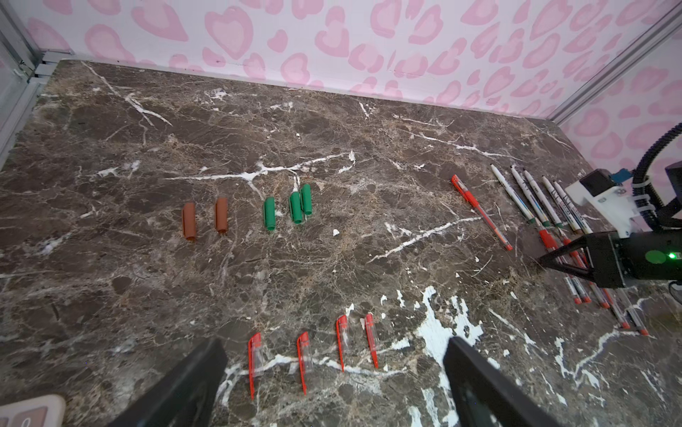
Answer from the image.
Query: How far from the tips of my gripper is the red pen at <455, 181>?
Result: About 0.428 m.
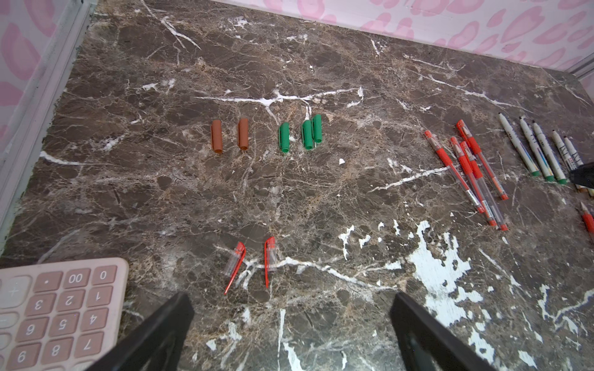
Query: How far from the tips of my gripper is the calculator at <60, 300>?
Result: About 0.222 m.
